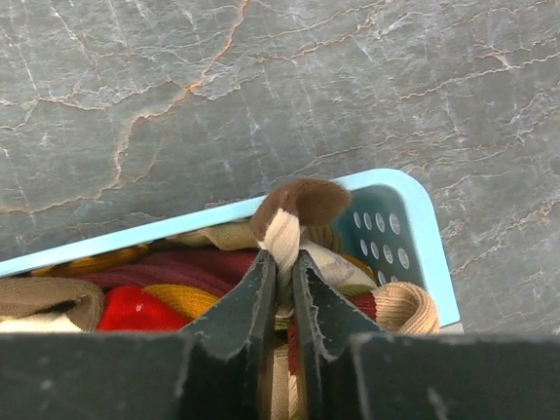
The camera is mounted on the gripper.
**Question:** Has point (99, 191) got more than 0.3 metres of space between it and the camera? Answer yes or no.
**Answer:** no

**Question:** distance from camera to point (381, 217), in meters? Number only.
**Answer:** 0.183

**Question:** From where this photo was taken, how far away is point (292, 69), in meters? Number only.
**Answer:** 0.237

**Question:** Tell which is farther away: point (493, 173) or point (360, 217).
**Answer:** point (493, 173)

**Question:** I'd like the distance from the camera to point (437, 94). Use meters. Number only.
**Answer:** 0.244

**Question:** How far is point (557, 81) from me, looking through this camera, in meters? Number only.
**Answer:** 0.251

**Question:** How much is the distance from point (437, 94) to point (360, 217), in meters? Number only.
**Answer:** 0.096

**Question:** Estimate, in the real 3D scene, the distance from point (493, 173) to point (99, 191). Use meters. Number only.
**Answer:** 0.226

